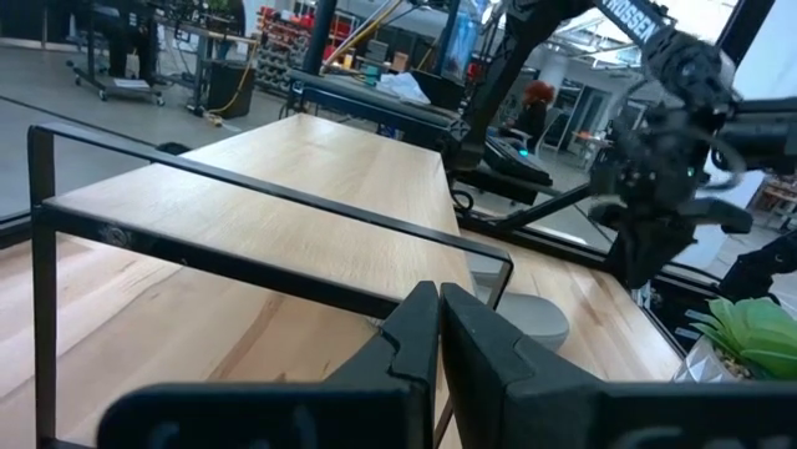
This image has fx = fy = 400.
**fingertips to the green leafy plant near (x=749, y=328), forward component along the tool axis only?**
0.142 m.

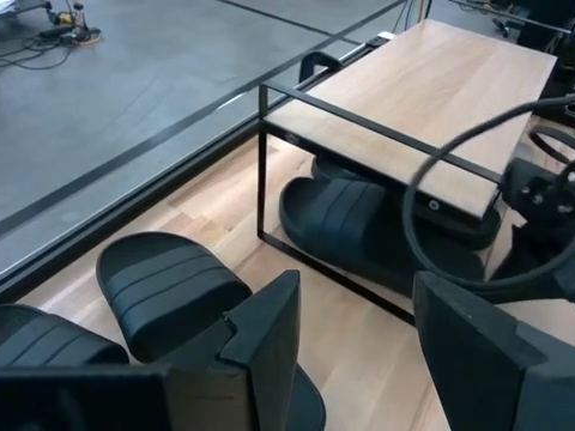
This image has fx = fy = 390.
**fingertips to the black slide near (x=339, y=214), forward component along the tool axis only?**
0.301 m.

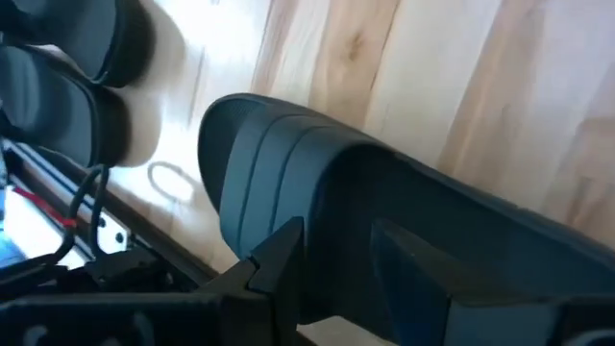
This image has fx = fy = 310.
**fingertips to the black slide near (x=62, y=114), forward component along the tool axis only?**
0.199 m.

